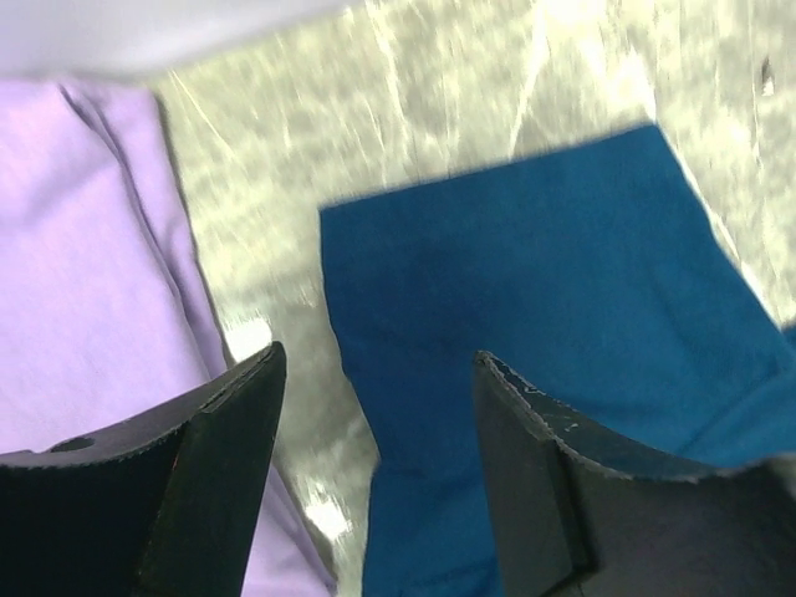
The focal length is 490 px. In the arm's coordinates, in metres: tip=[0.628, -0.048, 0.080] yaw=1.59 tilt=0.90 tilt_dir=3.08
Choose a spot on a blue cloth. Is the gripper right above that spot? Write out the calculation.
Blue cloth: pixel (573, 261)
Going straight down, the gripper lands at: (369, 346)
Gap right in the image ≈ 0.091 m
Gap up in the image ≈ 0.038 m
Image right, in the arm's axes = (cos(yaw), sin(yaw)) = (cos(1.59), sin(1.59)) = (-0.019, 1.000)
Image up, in the arm's axes = (-sin(yaw), cos(yaw)) = (-1.000, -0.019)
Move = gap right × image right + gap up × image up = 0.091 × (-0.019, 1.000) + 0.038 × (-1.000, -0.019) = (-0.040, 0.090) m
Goal = tip + move = (0.628, -0.048) + (-0.040, 0.090) = (0.588, 0.042) m
Length of the move = √((-0.040)² + 0.090²) = 0.098 m
Lined up (within 0.02 m)? 0.098 ≥ 0.02, so no
